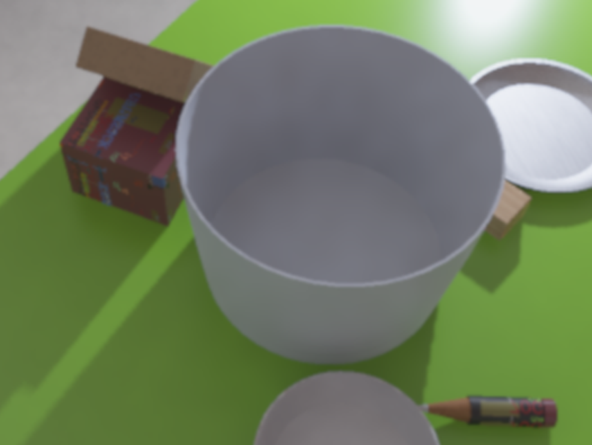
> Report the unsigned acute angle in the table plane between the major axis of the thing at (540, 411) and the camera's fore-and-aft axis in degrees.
86
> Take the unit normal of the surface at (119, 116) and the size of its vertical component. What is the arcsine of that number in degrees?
90
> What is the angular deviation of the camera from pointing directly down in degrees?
33
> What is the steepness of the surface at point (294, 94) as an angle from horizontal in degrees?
84
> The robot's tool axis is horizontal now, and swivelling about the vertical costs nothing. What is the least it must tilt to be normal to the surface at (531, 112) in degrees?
90
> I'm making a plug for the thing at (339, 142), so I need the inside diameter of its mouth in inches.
8
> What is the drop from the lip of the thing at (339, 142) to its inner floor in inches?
5
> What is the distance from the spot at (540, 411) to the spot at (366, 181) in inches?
9
